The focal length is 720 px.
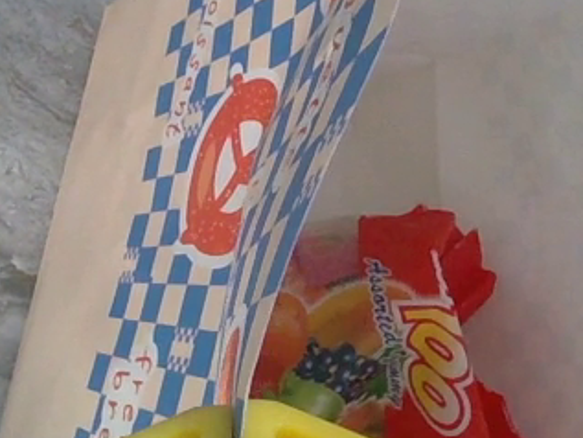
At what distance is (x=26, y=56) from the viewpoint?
0.34 meters

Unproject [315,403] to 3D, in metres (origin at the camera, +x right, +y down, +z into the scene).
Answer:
(0.008, 0.068, 0.274)

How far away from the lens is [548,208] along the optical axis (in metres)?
0.30

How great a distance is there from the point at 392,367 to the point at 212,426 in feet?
0.67

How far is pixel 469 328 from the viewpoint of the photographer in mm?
329

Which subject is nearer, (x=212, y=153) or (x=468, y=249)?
(x=212, y=153)

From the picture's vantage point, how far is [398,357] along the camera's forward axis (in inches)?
10.97

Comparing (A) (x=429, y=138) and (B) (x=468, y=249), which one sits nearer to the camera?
(B) (x=468, y=249)

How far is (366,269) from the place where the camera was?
0.29 metres

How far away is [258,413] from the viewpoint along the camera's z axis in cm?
8.6

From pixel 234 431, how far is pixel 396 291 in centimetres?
20.7

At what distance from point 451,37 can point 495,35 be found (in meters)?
0.03

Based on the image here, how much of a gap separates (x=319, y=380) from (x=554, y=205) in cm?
11.9

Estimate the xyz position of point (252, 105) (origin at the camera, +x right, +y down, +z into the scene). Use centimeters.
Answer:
(-0.8, -2.2, 14.1)

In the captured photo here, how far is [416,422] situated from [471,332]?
6.5 cm

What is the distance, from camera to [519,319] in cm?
30.9

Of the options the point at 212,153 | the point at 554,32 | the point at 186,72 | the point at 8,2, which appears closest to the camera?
the point at 212,153

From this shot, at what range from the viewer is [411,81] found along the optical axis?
366 mm

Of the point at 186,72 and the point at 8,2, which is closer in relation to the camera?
the point at 186,72

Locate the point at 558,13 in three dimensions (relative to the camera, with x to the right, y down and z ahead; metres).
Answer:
(0.107, -0.083, 0.296)

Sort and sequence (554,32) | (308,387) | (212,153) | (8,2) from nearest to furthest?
(212,153), (308,387), (554,32), (8,2)

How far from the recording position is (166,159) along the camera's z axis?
182 mm

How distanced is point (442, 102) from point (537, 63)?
57 mm
